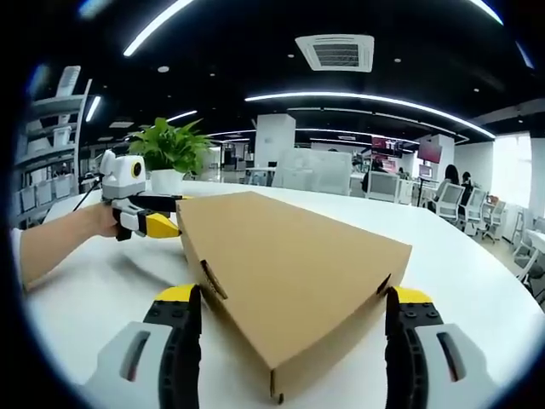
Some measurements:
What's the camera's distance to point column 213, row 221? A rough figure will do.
Roughly 17 centimetres
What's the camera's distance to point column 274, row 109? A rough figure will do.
Roughly 461 centimetres
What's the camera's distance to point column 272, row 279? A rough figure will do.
Roughly 9 centimetres
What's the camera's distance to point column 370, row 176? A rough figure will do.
Roughly 239 centimetres
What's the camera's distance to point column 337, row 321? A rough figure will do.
Roughly 7 centimetres
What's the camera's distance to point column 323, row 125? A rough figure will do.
Roughly 536 centimetres
